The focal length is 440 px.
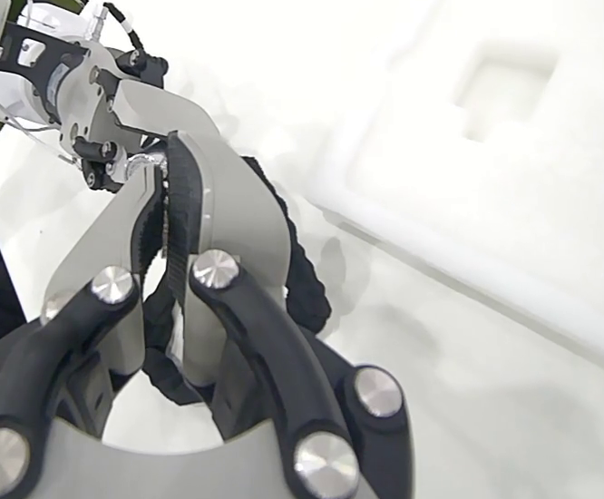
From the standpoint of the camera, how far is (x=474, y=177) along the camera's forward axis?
0.253 m

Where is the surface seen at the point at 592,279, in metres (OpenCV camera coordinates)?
(0.125, 0.012, 0.228)

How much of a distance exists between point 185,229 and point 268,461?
5.6cm

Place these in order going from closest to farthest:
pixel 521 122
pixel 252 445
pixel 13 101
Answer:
pixel 252 445, pixel 521 122, pixel 13 101

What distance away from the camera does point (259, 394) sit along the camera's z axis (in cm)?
7.7

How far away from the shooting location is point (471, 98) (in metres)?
0.269

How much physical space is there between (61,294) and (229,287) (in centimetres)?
3.3

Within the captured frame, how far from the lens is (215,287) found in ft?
0.270

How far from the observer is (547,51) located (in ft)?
0.827

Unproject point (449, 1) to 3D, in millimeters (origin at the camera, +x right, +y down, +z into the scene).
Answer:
(91, -149, 269)

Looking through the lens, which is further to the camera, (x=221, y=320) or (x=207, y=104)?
(x=207, y=104)

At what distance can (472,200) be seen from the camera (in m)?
0.251

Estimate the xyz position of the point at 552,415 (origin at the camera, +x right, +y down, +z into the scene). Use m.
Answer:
(0.120, 0.080, 0.260)

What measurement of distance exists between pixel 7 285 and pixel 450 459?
546 millimetres

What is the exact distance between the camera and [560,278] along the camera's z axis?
0.232m

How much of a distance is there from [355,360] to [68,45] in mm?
287

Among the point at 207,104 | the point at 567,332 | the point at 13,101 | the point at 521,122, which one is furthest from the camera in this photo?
the point at 207,104

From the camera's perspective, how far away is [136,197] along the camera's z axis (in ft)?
0.341

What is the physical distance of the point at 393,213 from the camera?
258 mm

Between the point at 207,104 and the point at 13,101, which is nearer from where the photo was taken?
the point at 13,101

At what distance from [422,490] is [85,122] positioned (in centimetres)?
28.1

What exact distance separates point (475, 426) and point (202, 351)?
220 mm

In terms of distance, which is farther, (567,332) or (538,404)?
(538,404)
